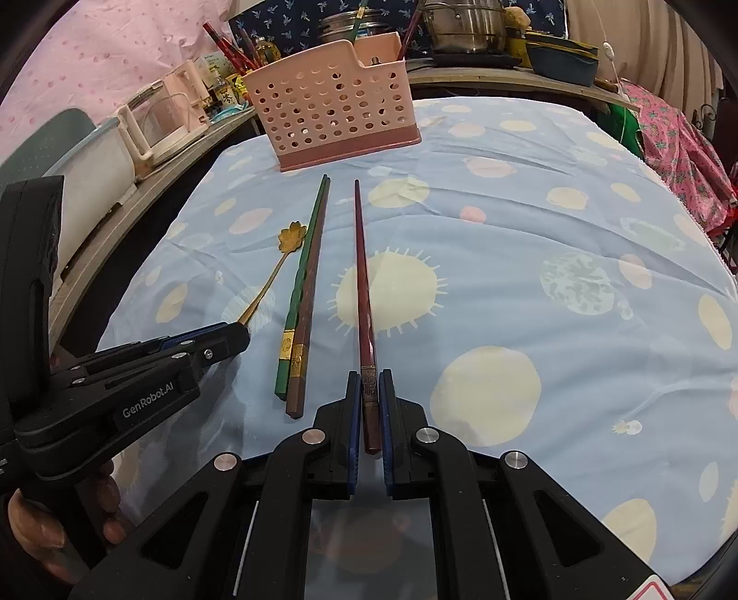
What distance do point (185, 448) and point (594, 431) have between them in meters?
0.220

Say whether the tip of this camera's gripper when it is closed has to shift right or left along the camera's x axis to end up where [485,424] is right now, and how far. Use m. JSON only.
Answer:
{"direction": "right", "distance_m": 0.049}

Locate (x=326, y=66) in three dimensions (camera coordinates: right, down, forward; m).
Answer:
(-0.047, -0.259, 0.219)

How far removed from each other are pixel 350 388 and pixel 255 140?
62.9 centimetres

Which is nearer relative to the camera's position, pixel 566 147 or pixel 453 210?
pixel 453 210

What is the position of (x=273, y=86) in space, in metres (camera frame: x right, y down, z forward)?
(-0.113, -0.260, 0.242)

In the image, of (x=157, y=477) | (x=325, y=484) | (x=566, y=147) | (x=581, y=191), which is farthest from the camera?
(x=566, y=147)

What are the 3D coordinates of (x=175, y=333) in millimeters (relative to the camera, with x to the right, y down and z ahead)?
(-160, 19, 195)

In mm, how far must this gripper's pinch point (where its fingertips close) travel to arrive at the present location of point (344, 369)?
21

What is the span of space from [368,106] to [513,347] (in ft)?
0.944

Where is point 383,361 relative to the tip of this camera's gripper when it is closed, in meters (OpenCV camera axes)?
(0.005, -0.011, 0.013)

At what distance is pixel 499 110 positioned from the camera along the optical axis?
0.343m

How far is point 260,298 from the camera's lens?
0.191 meters

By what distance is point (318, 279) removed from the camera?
0.616 feet

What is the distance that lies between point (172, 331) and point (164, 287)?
0.079 m

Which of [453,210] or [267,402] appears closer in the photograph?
[267,402]

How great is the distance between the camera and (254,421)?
0.446ft

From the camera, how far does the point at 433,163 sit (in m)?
0.252

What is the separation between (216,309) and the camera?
0.197 m

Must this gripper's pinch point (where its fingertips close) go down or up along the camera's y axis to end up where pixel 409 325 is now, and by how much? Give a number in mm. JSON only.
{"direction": "up", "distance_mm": 29}

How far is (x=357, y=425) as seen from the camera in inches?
3.39

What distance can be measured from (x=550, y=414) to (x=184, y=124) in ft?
2.915

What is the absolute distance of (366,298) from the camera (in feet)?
0.535

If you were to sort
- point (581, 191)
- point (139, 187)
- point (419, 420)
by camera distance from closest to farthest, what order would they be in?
point (419, 420), point (581, 191), point (139, 187)

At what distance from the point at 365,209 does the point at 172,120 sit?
0.761 metres

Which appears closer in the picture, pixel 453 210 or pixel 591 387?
pixel 591 387

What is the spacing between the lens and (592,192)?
0.184 m
